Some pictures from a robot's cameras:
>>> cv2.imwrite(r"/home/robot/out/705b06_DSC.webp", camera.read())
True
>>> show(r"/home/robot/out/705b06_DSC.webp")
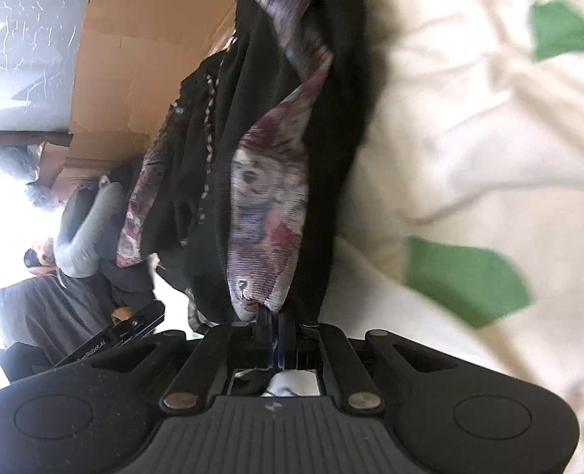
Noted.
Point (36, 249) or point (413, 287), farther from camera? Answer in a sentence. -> Point (36, 249) is deeper.
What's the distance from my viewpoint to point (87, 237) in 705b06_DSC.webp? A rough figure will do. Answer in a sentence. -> I'd estimate 60 cm.
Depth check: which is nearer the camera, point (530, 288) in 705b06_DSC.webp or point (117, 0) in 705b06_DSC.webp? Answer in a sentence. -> That's point (530, 288) in 705b06_DSC.webp.
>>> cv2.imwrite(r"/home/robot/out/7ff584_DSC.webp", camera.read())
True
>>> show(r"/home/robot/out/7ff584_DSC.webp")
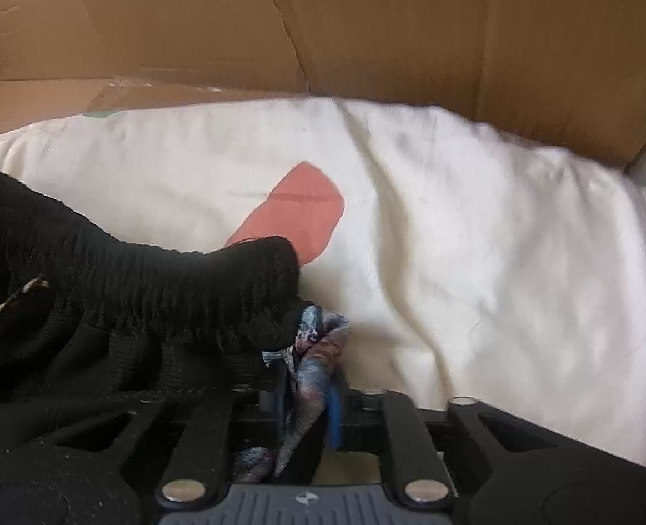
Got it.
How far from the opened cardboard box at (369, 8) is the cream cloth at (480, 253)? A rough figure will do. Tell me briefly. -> ~14 cm
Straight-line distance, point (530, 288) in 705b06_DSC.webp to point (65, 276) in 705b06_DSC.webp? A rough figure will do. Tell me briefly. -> Approximately 88 cm.
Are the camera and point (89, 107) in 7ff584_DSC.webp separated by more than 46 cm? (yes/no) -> No.
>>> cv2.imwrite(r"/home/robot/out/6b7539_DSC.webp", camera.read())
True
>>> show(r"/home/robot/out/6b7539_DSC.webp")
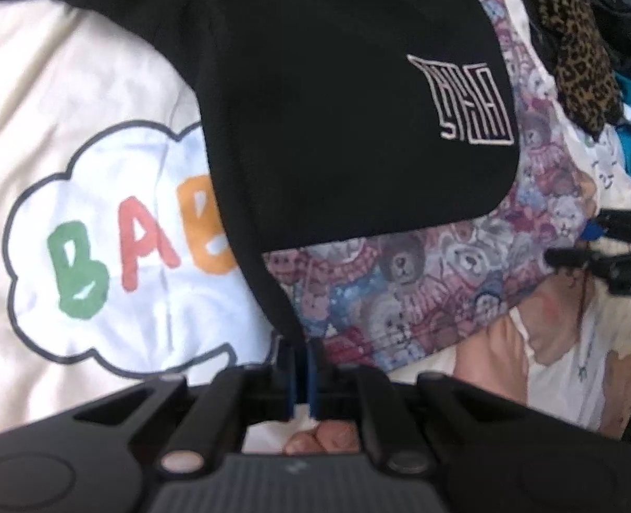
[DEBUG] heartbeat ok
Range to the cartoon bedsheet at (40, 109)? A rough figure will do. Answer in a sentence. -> It's 14 cm away.
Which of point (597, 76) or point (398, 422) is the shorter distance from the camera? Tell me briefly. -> Closer: point (398, 422)
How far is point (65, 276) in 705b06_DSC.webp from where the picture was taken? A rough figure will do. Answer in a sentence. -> I'd estimate 65 cm.
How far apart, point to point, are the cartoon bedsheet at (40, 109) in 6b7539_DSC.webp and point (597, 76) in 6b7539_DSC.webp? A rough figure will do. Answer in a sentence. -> My estimate is 56 cm.
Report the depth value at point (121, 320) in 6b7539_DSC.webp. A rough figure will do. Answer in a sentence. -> It's about 15 cm away.
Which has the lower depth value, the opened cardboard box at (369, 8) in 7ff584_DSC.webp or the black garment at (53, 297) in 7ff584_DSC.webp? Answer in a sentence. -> The black garment is the nearer one.
